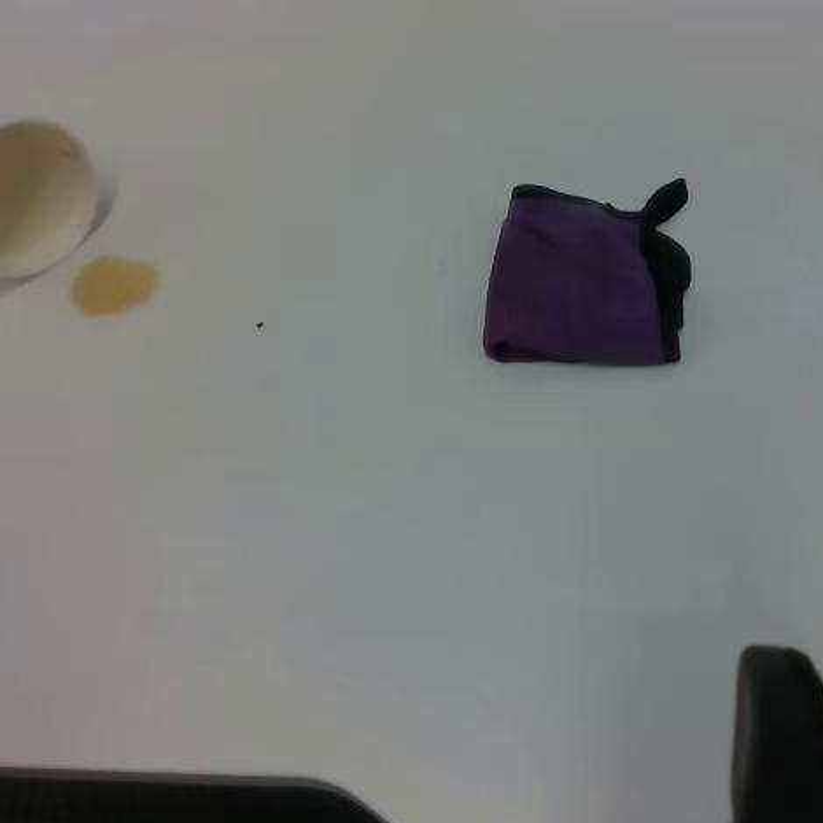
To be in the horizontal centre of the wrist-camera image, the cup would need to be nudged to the right.
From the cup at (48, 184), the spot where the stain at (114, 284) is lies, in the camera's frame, 0.05 m right, 0.06 m down and 0.02 m back.
